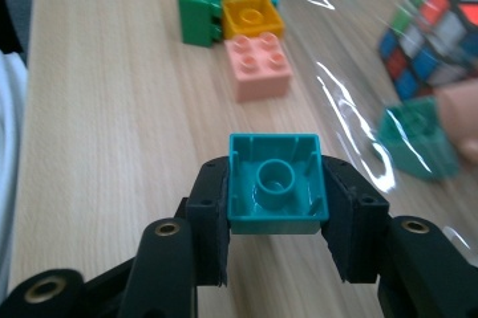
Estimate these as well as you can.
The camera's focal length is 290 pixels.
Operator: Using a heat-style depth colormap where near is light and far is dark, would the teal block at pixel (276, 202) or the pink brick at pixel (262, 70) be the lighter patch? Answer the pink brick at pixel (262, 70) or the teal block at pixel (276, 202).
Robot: The teal block.
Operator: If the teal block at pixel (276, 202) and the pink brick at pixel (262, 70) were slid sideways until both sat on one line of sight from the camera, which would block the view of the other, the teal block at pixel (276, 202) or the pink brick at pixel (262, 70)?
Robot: The teal block.
